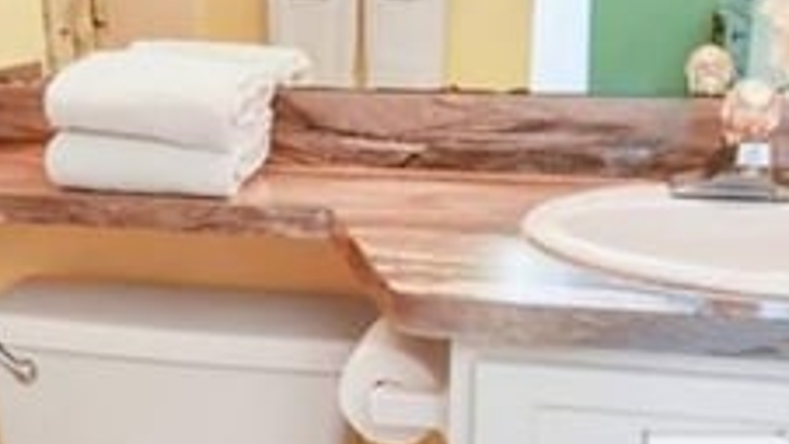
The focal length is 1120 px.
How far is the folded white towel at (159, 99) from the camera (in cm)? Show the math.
Endpoints: (47, 82), (269, 111)
Real size ≈ 28.2 cm
Size in pixels = √((269 - 47)² + (111 - 82)²) = 224 px
Distance from the camera = focal length × real size / size in pixels = 1120 × 28.2 / 224 = 141.0 cm
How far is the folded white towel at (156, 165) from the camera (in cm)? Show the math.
Endpoints: (43, 152), (262, 166)
Real size ≈ 27.8 cm
Size in pixels = √((262 - 43)² + (166 - 152)²) = 219 px
Distance from the camera = focal length × real size / size in pixels = 1120 × 27.8 / 219 = 142.2 cm
